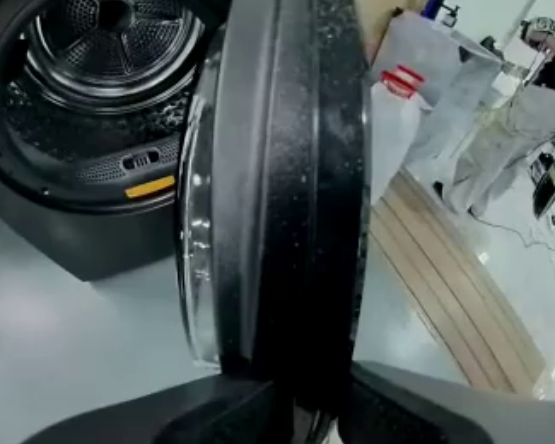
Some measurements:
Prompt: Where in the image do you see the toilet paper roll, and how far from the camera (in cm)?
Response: no toilet paper roll in view

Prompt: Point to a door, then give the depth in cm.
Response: 299,151, 8.2 cm

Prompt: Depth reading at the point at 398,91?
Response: 67.4 cm

